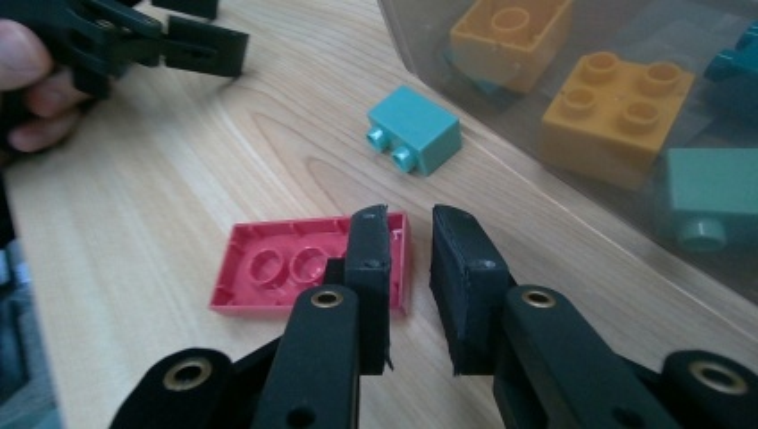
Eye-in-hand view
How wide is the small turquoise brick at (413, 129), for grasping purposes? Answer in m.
0.03 m
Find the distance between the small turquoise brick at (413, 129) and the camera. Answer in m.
0.14 m
